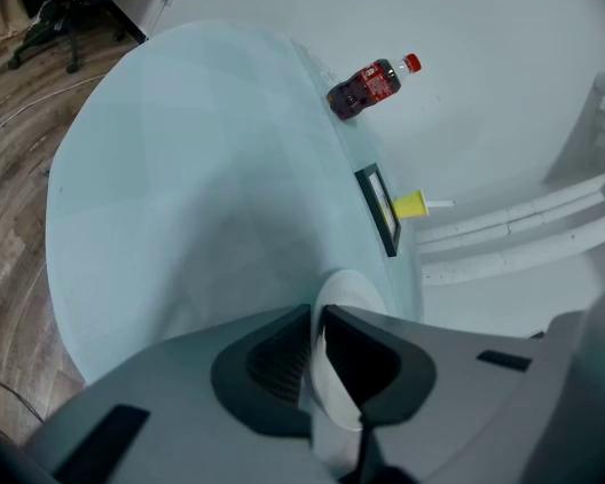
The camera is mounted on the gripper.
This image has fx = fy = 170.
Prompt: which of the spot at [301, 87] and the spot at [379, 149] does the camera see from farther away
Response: spot at [379, 149]

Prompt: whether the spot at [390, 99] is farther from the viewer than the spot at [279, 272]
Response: Yep

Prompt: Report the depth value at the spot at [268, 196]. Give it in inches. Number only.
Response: 4.3

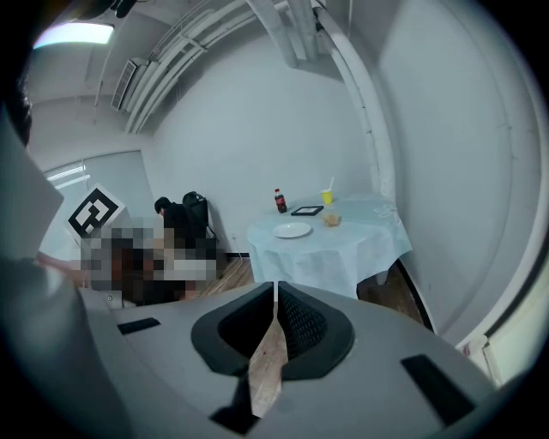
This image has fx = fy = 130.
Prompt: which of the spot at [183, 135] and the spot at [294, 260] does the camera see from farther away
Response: spot at [183, 135]

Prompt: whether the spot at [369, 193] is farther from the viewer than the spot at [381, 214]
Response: Yep

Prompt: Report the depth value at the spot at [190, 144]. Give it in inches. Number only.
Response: 56.0

